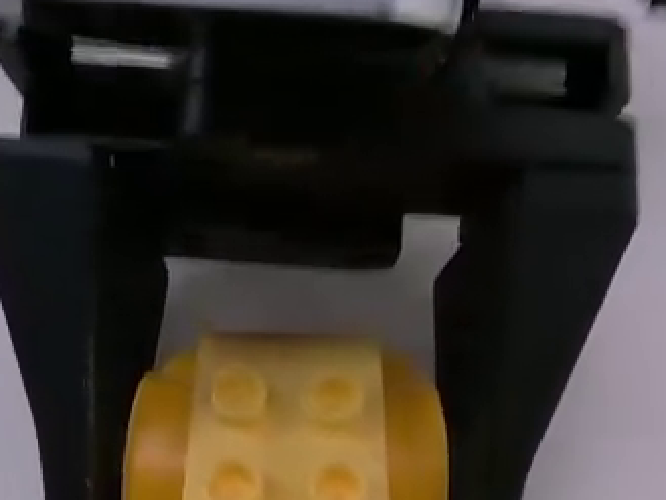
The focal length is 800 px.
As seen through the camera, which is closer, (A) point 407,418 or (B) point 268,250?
(A) point 407,418

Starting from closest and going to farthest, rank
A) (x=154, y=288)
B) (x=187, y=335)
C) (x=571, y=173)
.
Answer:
(x=571, y=173) < (x=154, y=288) < (x=187, y=335)

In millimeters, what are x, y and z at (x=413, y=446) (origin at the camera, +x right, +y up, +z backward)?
(13, -32, -126)

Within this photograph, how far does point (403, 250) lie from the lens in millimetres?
205

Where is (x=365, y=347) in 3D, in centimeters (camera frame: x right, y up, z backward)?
(0.5, -1.7, -13.6)

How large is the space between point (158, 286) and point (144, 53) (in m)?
0.050

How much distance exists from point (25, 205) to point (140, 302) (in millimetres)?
34

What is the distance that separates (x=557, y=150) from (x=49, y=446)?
90 mm

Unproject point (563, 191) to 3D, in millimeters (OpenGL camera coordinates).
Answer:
(34, 9, -119)

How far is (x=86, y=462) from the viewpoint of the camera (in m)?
0.122

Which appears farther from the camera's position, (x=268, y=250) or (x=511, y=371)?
(x=268, y=250)

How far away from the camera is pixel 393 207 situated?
0.148m

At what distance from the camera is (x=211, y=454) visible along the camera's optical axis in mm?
121

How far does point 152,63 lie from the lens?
0.125 meters

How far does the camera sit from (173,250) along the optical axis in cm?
15.8

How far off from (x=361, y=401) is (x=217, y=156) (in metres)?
0.046

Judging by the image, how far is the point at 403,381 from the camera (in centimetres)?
13.5

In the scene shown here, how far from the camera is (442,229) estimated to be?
21.1cm

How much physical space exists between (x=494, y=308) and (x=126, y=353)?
61mm

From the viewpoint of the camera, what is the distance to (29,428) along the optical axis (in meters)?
0.166

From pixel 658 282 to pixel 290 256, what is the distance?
10.2 cm

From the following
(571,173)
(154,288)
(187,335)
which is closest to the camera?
(571,173)

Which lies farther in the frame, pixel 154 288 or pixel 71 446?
pixel 154 288
